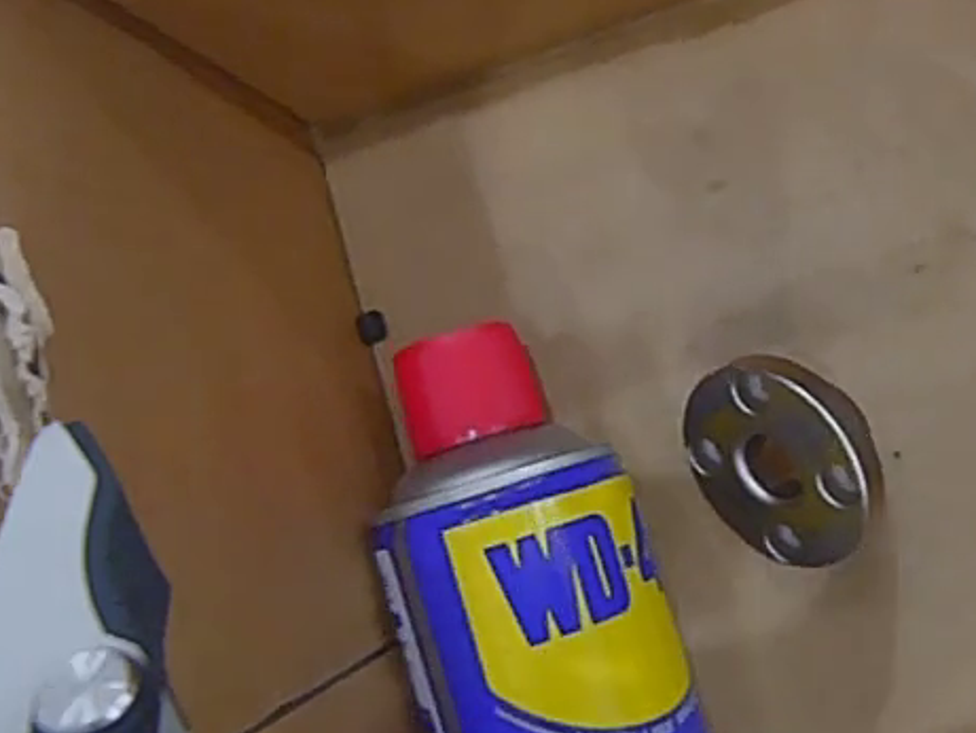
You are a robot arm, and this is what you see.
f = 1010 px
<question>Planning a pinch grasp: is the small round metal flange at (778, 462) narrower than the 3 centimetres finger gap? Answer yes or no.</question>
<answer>No.</answer>
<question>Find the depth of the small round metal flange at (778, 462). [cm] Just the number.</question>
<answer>24.9</answer>
